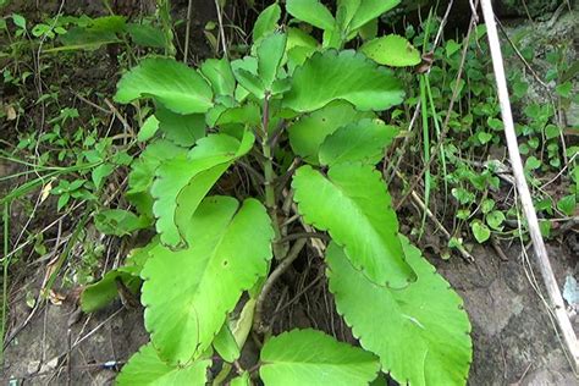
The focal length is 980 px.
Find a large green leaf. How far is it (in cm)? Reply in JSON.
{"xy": [204, 275], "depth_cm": 82.1}
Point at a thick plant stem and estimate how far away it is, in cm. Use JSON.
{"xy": [270, 178], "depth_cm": 90.4}
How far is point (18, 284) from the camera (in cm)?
108.4
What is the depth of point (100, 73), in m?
1.216
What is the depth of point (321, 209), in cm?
81.1
